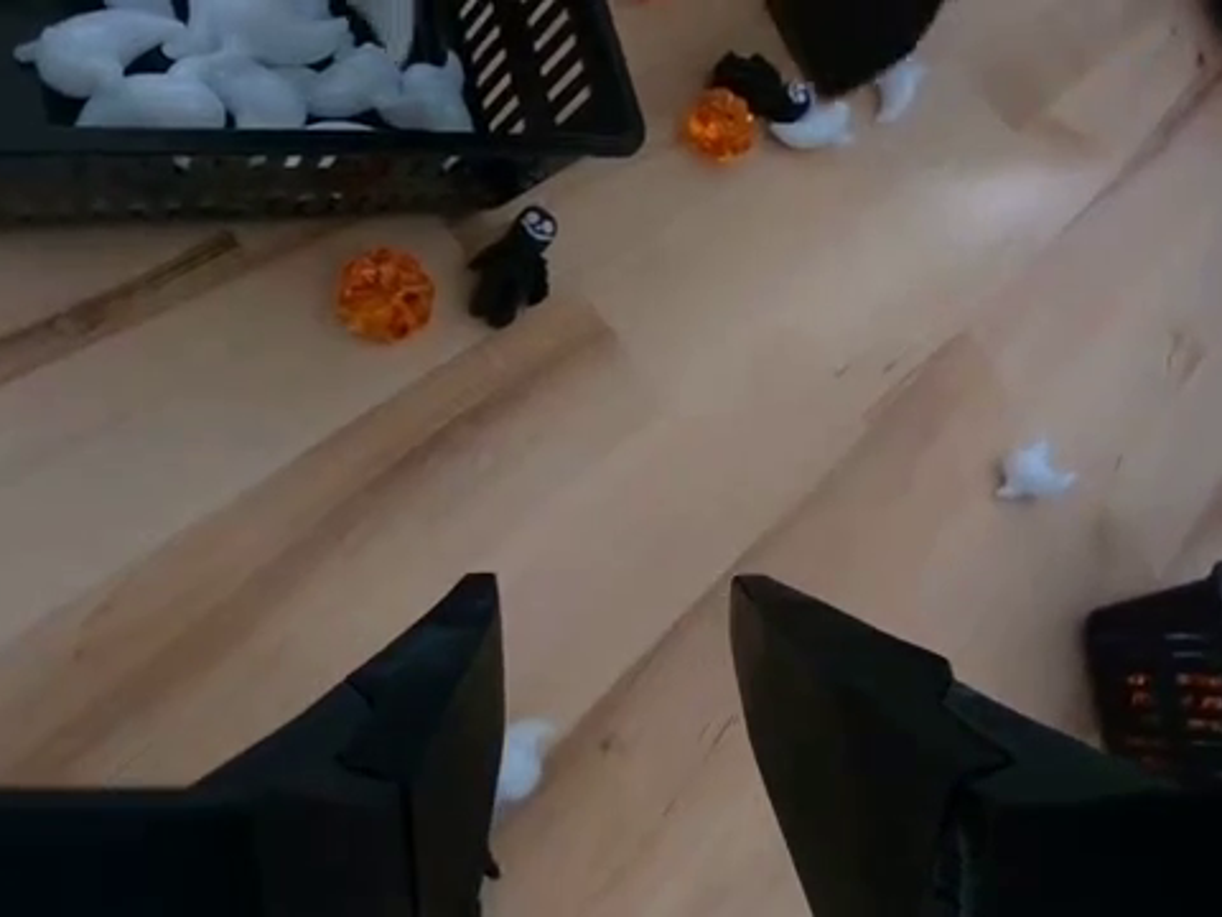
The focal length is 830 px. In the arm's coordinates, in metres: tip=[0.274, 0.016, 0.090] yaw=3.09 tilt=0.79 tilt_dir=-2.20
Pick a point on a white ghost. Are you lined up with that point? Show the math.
White ghost: at (82, 52)
Going straight down, the gripper lands at: (401, 652)
Error right in the image ≈ -0.082 m
Error up in the image ≈ 0.123 m
Image right, in the arm's axes = (cos(yaw), sin(yaw)) = (cos(3.09), sin(3.09)) = (-0.999, 0.052)
Image up, in the arm's axes = (-sin(yaw), cos(yaw)) = (-0.052, -0.999)
Move = error right * image right + error up * image up = -0.082 * (-0.999, 0.052) + 0.123 * (-0.052, -0.999) = (0.076, -0.127) m
Target = tip + move = (0.274, 0.016) + (0.076, -0.127) = (0.350, -0.111) m
Distance to move = sqrt(0.076^2 + (-0.127)^2) = 0.148 m
Lined up (within 0.02 m)? 0.148 >= 0.02, so no
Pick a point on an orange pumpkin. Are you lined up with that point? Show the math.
Orange pumpkin: at (388, 291)
Going straight down, the gripper lands at: (401, 652)
Error right in the image ≈ -0.010 m
Error up in the image ≈ 0.086 m
Image right, in the arm's axes = (cos(yaw), sin(yaw)) = (cos(3.09), sin(3.09)) = (-0.999, 0.052)
Image up, in the arm's axes = (-sin(yaw), cos(yaw)) = (-0.052, -0.999)
Move = error right * image right + error up * image up = -0.010 * (-0.999, 0.052) + 0.086 * (-0.052, -0.999) = (0.006, -0.086) m
Target = tip + move = (0.274, 0.016) + (0.006, -0.086) = (0.280, -0.070) m
Distance to move = sqrt(0.006^2 + (-0.086)^2) = 0.086 m
Lined up (within 0.02 m)? 0.086 >= 0.02, so no
